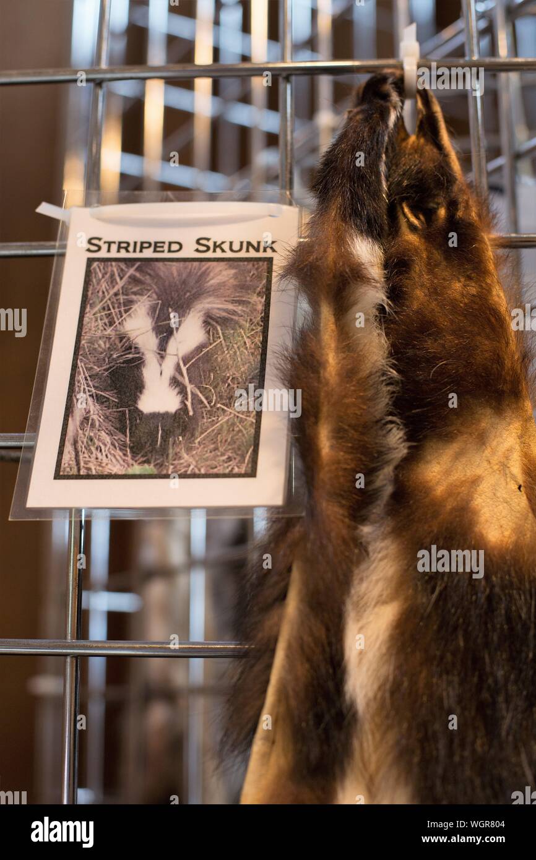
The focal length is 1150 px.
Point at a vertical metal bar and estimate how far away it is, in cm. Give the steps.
Position in the image: (72, 663)
Edges: (69, 802), (74, 511)
Span in pixels = sqrt((74 - 69)**2 + (802 - 511)**2) = 291 px
Actual span ~ 12.2 cm
Distance = focal length * actual span / span in pixels = 1150 * 12.2 / 291 = 48.2 cm
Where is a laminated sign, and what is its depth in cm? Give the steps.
Position in the image: (168, 359)
Edges: (132, 507), (207, 202)
Span in pixels = sqrt((207 - 132)**2 + (507 - 202)**2) = 314 px
Actual span ~ 13.3 cm
Distance = focal length * actual span / span in pixels = 1150 * 13.3 / 314 = 48.7 cm
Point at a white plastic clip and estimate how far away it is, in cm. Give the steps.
Position in the image: (410, 59)
Edges: (410, 24), (410, 98)
Span in pixels = 98 - 24 = 74 px
Actual span ~ 3.1 cm
Distance = focal length * actual span / span in pixels = 1150 * 3.1 / 74 = 48.2 cm
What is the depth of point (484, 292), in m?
0.45
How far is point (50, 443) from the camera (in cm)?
47.9
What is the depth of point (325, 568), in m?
0.41
